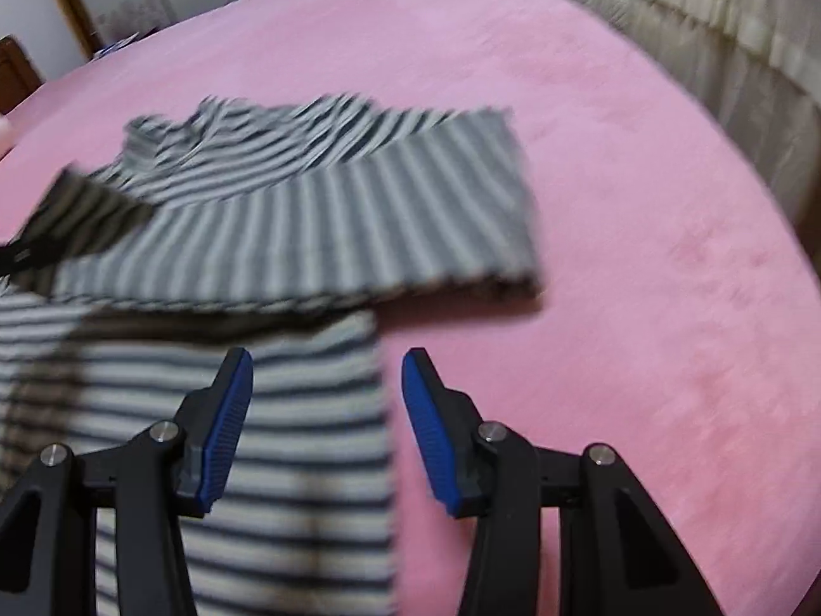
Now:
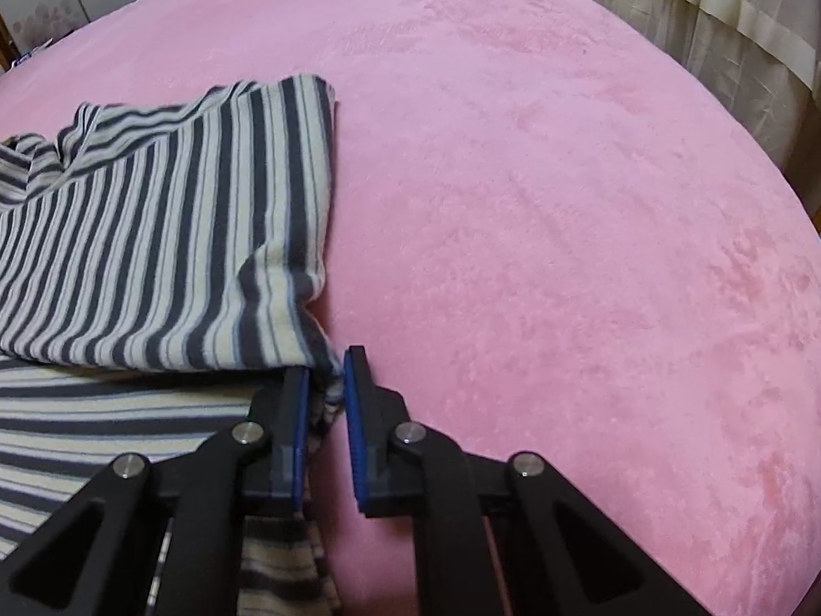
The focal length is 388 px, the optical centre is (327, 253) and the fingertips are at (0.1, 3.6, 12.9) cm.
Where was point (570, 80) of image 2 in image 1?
[584, 107]
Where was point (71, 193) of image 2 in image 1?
[206, 163]
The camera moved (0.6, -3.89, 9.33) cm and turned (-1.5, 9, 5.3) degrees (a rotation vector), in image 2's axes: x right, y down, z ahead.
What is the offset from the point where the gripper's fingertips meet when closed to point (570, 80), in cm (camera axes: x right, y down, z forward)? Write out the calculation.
Same point in image 1: (584, 107)
Lens distortion: too large to triangulate
Depth by eye ≈ 19.8 cm
Right of the camera ≈ 15.9 cm
Down from the camera ≈ -11.3 cm
From the fingertips = (right, down, depth) - fingertips = (15.9, -11.3, 19.8) - (0.1, 3.6, 12.9) = (15.8, -14.9, 6.9) cm
Between the fingers? no
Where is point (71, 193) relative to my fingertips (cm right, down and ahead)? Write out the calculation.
Same point in image 1: (206, 163)
Lens distortion: too large to triangulate
Depth by eye ≈ 22.4 cm
Right of the camera ≈ -17.8 cm
Down from the camera ≈ -4.2 cm
From the fingertips = (right, down, depth) - fingertips = (-17.8, -4.2, 22.4) - (0.1, 3.6, 12.9) = (-17.9, -7.8, 9.5) cm
Between the fingers? no
